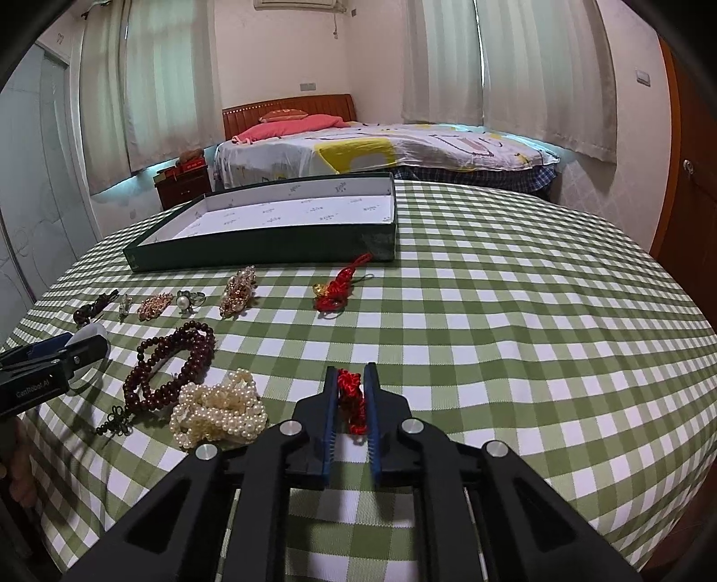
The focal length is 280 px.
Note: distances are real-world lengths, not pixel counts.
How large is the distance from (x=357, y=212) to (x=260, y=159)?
2.564ft

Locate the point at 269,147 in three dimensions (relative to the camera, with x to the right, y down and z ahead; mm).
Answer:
(-268, -541, 785)

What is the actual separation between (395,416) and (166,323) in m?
0.196

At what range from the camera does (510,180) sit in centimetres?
93.1

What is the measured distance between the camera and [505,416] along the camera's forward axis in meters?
0.110

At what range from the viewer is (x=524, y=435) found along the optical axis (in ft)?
0.328

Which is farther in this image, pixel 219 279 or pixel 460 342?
pixel 219 279

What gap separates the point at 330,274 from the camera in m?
0.221

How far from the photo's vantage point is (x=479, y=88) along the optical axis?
120.1 cm

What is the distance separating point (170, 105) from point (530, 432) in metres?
2.767

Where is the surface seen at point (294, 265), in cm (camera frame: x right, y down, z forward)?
(-4.8, -3.7, 23.7)

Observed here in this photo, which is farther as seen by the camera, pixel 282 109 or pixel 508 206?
pixel 282 109

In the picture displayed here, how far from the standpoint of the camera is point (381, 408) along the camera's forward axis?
0.083 metres

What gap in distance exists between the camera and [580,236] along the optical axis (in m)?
0.274

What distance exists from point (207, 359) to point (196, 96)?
2.606 metres

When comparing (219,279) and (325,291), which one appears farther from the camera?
(219,279)

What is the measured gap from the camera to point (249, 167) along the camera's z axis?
102.7 cm
